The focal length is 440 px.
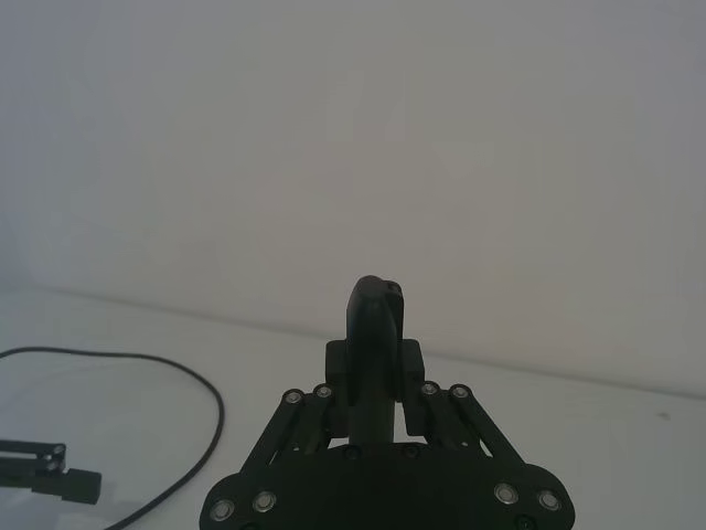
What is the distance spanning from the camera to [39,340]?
1.836 ft

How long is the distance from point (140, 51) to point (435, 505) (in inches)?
22.06

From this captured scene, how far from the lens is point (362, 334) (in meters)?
0.15

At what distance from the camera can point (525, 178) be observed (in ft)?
1.45

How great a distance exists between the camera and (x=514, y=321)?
515 millimetres

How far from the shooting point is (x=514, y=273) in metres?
0.49

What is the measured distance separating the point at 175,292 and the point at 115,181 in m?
0.17

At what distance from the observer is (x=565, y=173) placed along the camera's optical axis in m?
0.43

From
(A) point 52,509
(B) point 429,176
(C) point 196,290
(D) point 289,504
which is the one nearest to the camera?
(D) point 289,504

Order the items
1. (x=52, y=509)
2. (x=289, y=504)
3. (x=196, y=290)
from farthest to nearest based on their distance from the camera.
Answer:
1. (x=196, y=290)
2. (x=52, y=509)
3. (x=289, y=504)

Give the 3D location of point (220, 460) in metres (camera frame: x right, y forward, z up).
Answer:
(-0.124, 0.396, -0.180)

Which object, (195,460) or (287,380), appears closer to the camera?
(195,460)

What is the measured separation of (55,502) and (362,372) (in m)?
0.35

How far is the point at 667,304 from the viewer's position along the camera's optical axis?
458mm

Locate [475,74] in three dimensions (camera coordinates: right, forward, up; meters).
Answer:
(0.115, 0.410, 0.181)

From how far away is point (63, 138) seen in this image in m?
0.56

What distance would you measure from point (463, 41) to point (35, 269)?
2.253 ft

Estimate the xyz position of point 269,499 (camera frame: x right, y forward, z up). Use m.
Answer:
(-0.020, 0.101, -0.055)

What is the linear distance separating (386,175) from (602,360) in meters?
0.33

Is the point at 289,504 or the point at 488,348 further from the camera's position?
the point at 488,348

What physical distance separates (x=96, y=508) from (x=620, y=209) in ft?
1.79

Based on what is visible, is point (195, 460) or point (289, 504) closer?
point (289, 504)

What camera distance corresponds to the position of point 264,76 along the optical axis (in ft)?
1.54
